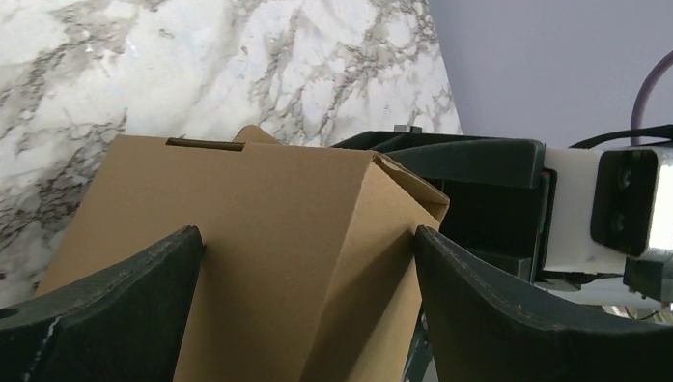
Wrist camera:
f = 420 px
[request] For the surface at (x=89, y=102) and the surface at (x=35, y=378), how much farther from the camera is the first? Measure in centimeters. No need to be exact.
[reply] 20
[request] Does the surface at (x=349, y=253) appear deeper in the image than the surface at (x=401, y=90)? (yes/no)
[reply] No.
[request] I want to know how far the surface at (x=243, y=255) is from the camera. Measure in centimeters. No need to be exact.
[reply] 13
